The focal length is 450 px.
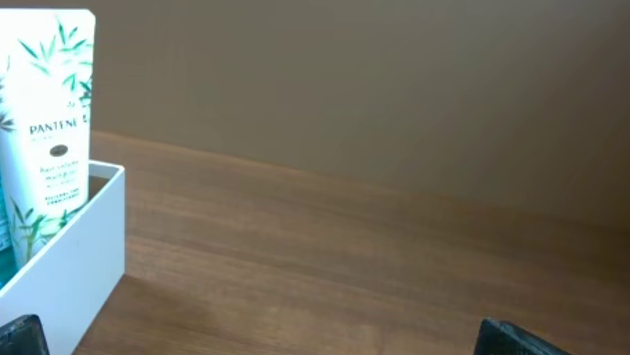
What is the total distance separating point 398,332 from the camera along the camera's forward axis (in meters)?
0.38

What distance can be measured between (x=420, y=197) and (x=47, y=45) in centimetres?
49.0

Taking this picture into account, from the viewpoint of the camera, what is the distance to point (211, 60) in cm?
57.7

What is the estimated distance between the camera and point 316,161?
634mm

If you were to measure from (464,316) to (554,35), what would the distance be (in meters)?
0.35

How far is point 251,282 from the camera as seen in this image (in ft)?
1.31

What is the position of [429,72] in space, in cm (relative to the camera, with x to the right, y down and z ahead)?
(14.2, -13.0, 57.5)

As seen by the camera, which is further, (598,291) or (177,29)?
(177,29)

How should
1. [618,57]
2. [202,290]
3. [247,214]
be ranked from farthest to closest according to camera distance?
1. [618,57]
2. [247,214]
3. [202,290]

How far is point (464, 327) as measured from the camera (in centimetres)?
40.4

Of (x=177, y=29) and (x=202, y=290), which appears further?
(x=177, y=29)

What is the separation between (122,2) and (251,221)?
12.93 inches

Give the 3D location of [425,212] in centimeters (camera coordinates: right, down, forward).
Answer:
(14.0, 4.5, 59.0)

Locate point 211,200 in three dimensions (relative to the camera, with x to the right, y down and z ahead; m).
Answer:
(-0.121, 0.027, 0.512)

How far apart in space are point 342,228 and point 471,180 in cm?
22.5

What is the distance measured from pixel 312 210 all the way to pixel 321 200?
31 mm

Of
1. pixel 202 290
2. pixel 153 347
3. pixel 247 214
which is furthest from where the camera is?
pixel 247 214

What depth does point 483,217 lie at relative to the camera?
2.004 feet

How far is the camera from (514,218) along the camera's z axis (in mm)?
624

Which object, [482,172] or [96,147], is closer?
[96,147]

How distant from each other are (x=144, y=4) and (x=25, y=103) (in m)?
0.35

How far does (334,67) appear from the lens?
0.58 meters

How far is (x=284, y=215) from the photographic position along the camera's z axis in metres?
0.51
